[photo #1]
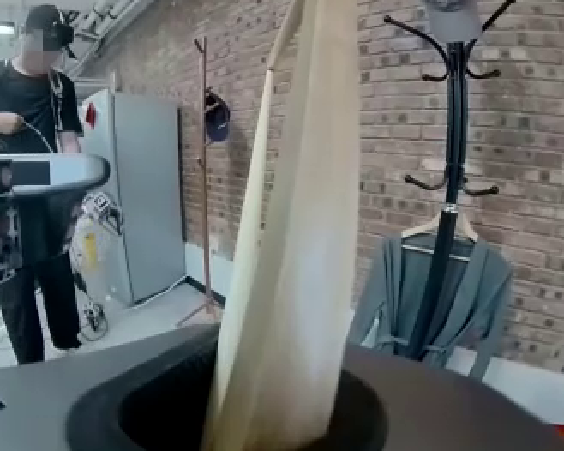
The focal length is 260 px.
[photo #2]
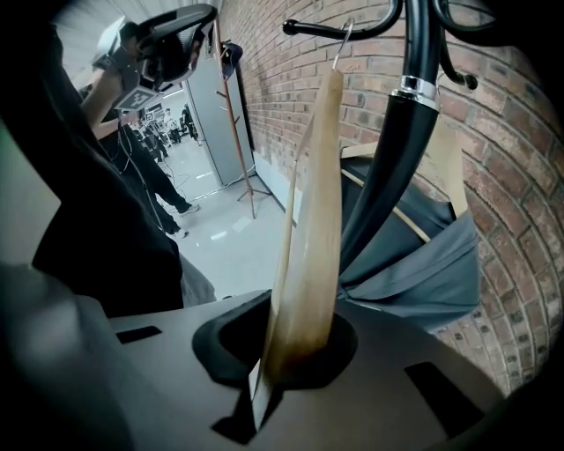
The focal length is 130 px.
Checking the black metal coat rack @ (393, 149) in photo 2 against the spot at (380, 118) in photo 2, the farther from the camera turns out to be the spot at (380, 118) in photo 2.
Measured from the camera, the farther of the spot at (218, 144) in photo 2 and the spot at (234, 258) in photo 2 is the spot at (218, 144) in photo 2.
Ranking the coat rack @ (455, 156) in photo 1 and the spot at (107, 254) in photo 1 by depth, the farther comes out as the spot at (107, 254) in photo 1.
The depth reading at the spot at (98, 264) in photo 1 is 1.95 m.
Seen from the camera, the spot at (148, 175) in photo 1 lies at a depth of 1.64 m.
